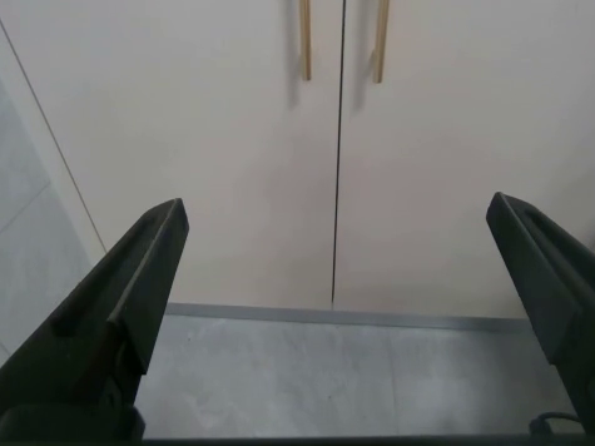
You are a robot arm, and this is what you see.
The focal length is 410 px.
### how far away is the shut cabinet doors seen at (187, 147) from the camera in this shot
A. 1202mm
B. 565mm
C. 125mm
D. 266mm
B.

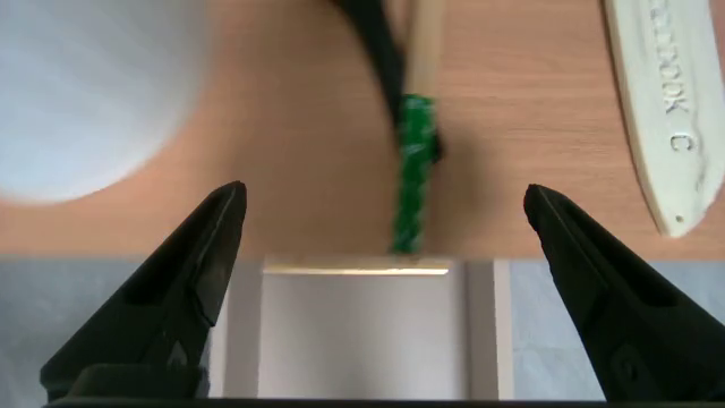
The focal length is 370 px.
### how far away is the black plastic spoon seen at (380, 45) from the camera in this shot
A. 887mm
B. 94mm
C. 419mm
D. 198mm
D.

